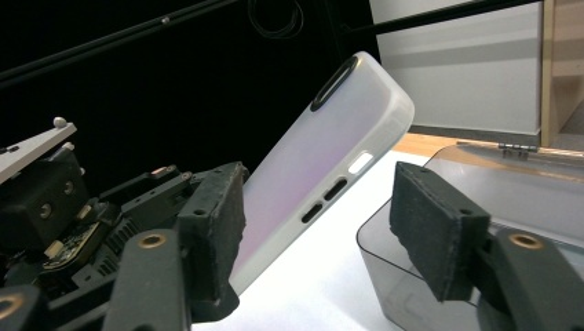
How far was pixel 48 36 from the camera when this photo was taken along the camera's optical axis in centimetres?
89.3

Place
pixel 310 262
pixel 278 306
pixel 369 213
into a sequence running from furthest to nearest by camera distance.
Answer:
pixel 369 213 > pixel 310 262 > pixel 278 306

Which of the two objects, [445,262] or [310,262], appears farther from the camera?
[310,262]

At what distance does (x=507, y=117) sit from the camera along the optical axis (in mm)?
1318

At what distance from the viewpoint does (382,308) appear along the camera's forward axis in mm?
277

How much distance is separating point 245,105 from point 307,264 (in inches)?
40.91

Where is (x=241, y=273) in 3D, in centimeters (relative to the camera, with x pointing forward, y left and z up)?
(12.7, 2.1, -4.6)

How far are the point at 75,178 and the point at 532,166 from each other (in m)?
0.36

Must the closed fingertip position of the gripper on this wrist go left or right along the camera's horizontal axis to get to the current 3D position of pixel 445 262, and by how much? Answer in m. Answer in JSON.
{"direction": "right", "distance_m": 0.029}

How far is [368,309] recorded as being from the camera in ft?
0.98

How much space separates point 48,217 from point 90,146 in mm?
1030

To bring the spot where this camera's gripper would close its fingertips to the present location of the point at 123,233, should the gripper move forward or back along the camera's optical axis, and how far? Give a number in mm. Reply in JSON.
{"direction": "forward", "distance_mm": 67}

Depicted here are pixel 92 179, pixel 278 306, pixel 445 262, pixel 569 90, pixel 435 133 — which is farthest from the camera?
pixel 435 133

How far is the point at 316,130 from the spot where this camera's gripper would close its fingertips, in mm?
30

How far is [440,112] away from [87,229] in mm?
1666

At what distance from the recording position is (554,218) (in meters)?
0.29

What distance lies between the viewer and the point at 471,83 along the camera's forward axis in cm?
134.6

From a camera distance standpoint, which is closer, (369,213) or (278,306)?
(278,306)

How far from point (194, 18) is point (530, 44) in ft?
4.16

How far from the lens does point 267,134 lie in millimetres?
1417

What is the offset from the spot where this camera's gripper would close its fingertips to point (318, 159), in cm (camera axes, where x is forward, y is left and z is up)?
(0.1, -0.2, 1.1)

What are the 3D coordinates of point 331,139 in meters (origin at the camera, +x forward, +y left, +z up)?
(0.112, -0.015, 0.010)

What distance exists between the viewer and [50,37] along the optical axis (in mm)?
895

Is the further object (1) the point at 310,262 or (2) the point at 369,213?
(2) the point at 369,213

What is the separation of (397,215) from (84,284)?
150 mm

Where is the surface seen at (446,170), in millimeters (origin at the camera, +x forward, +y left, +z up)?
(324, -170, -5)

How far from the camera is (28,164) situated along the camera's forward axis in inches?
6.07
